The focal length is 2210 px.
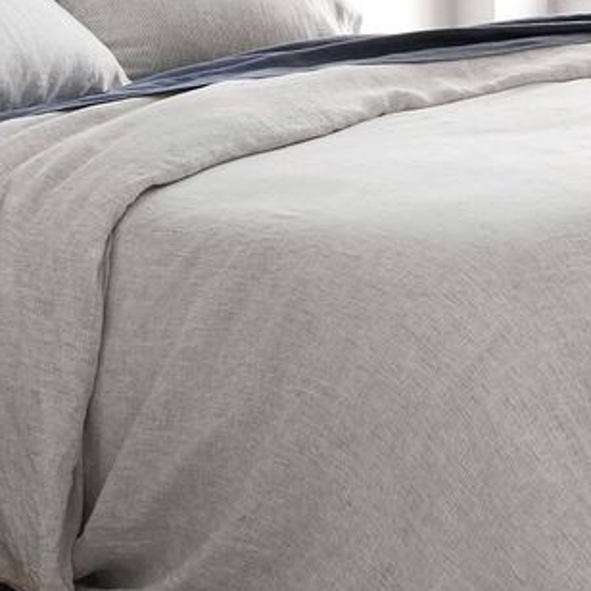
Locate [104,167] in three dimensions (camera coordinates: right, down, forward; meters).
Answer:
(-0.28, -0.19, 3.29)

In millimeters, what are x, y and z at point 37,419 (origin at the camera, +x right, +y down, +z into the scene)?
(-376, 180, 3235)

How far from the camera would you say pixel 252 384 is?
297cm

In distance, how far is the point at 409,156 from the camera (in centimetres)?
332

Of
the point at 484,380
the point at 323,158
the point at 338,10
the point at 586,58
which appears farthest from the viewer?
the point at 338,10

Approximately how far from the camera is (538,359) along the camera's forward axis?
280 centimetres

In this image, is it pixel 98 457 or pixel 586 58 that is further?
pixel 586 58

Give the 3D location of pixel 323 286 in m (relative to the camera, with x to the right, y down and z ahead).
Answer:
(0.04, -0.01, 2.92)

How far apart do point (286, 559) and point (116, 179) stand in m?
0.65

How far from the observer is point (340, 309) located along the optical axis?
9.46ft

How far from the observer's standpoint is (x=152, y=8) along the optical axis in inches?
174

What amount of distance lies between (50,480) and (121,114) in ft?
2.26

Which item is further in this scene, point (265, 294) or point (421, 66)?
point (421, 66)

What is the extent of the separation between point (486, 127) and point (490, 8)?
7.55 feet

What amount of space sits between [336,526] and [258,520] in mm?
153

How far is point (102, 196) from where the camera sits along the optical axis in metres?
3.23

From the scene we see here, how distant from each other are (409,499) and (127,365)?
56cm

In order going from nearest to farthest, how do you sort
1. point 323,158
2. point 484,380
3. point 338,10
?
1. point 484,380
2. point 323,158
3. point 338,10

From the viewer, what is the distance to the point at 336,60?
13.0 feet

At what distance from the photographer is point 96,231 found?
10.5 feet

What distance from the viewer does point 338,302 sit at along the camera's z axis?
2.89 m

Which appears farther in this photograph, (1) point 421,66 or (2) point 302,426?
(1) point 421,66

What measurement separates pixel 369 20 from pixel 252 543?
2.89 meters
